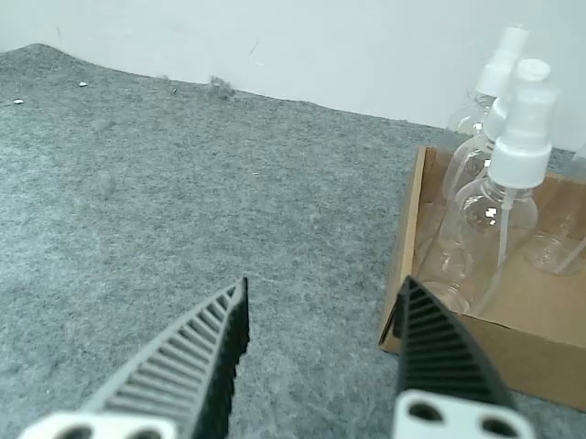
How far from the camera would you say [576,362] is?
0.21 meters

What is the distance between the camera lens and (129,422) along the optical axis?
7.2 centimetres

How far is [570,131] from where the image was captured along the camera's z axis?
493 mm

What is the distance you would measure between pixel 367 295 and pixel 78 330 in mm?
194

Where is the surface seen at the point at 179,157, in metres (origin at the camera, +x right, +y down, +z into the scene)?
(-0.115, -0.066, 0.420)

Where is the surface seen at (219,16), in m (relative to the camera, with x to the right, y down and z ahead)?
(-0.094, -0.264, 0.531)

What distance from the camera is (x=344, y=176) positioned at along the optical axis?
1.370 ft

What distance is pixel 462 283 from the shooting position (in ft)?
0.96

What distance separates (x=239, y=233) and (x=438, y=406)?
0.28 meters

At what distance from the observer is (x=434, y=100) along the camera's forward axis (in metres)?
0.52

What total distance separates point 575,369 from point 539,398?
40 mm

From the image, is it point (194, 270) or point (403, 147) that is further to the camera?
point (403, 147)

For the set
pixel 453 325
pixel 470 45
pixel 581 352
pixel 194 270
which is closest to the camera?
pixel 453 325

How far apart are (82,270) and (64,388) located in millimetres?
90

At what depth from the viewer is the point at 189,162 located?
0.41 meters

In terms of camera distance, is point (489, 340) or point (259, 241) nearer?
point (489, 340)

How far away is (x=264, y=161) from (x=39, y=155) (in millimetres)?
218

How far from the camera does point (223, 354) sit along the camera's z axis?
96mm

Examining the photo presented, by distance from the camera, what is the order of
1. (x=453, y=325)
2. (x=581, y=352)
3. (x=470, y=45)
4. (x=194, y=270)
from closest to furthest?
(x=453, y=325)
(x=581, y=352)
(x=194, y=270)
(x=470, y=45)

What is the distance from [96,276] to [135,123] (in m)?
0.23

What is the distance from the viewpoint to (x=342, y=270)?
0.32 meters

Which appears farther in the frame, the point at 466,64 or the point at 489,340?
the point at 466,64

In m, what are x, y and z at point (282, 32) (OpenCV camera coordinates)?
(-0.013, -0.238, 0.519)
